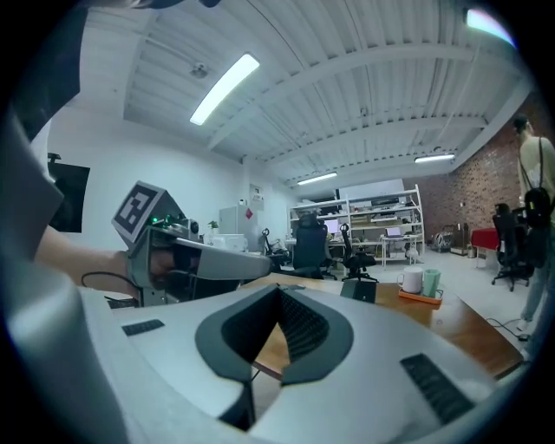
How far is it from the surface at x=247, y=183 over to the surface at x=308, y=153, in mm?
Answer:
Estimated: 1519 millimetres.
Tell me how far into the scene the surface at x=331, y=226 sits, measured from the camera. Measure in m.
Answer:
It's 3.252 metres away.
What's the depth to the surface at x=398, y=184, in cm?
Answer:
Around 392.8 centimetres.
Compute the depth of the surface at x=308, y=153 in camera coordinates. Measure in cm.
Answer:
Estimated at 270.0 centimetres.
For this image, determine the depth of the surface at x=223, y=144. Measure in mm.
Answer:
Around 2485 millimetres.
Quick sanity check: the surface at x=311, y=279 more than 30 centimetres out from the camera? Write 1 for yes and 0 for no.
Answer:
1
